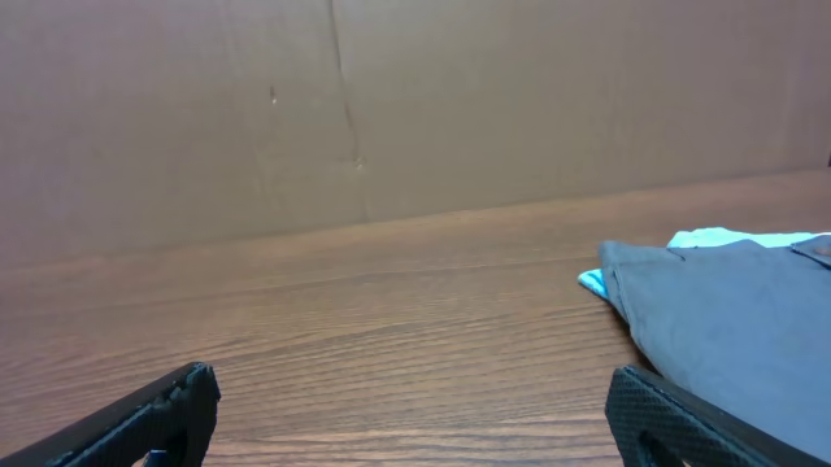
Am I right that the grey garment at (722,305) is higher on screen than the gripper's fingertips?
yes

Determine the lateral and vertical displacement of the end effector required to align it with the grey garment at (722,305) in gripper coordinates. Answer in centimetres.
right: 23.0; down: 10.8

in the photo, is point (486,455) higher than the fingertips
no

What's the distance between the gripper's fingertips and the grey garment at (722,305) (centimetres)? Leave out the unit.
31.7

